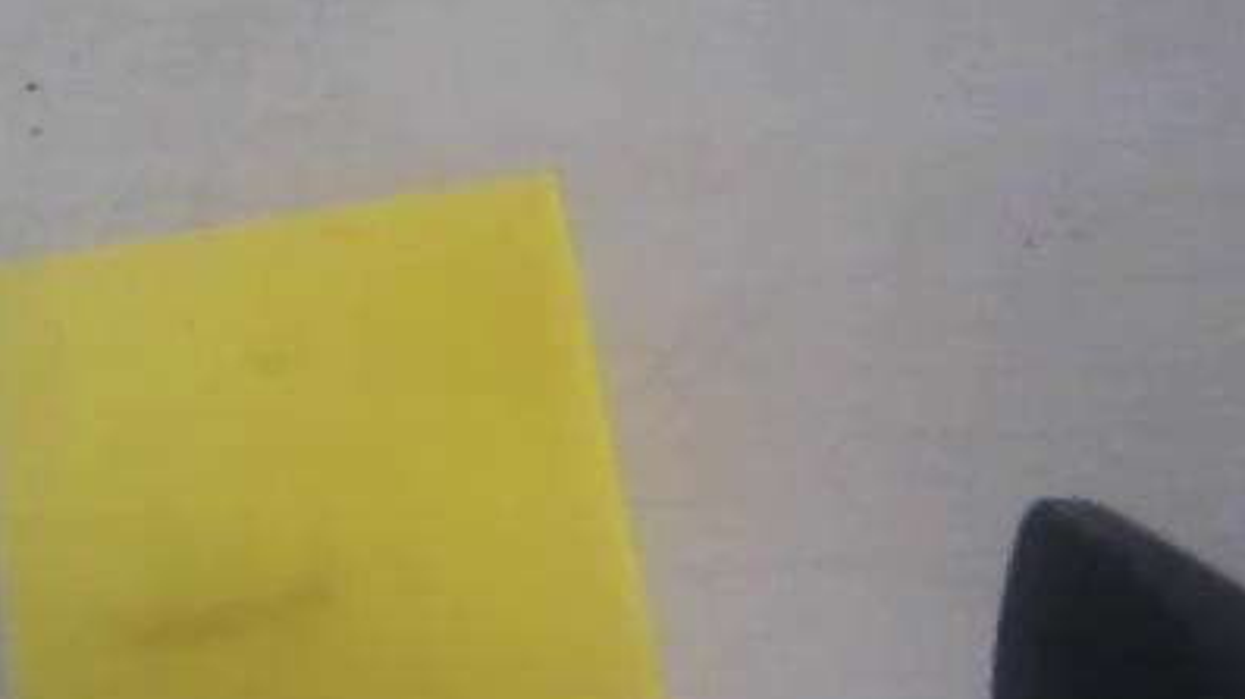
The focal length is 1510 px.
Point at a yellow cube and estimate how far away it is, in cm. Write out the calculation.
Location: (312, 525)
Edge pixels: (0, 581), (614, 473)
Span in pixels = √((614 - 0)² + (581 - 473)²) = 623 px
Physical span ≈ 6.2 cm
Distance = focal length × physical span / span in pixels = 1510 × 6.2 / 623 = 15.0 cm
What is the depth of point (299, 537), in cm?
15.1
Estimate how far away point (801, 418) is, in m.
0.213
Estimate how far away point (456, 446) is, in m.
0.154
